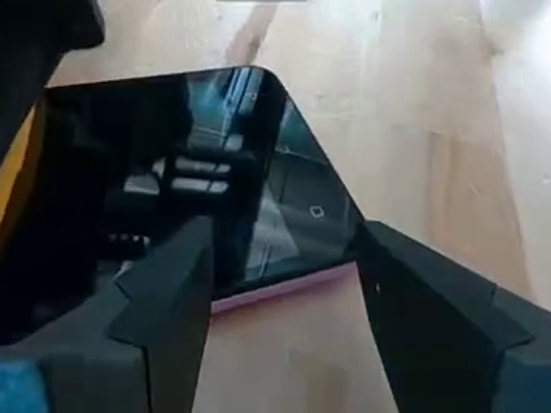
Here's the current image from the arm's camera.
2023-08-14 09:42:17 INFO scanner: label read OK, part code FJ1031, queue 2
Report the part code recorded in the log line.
The part code is FJ1031.

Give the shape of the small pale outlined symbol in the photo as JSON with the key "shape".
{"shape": "rounded square"}

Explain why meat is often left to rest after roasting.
Resting lets the juices settle so that less of them run out when the meat is cut.

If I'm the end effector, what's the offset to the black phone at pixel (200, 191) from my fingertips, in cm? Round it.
left by 2, up by 1, forward by 1

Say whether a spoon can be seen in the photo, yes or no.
No, there's no spoon.

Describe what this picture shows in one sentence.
A glossy black phone with a pinkish-purple edge lies on a light wooden surface, with dark gripper fingers in front of it.

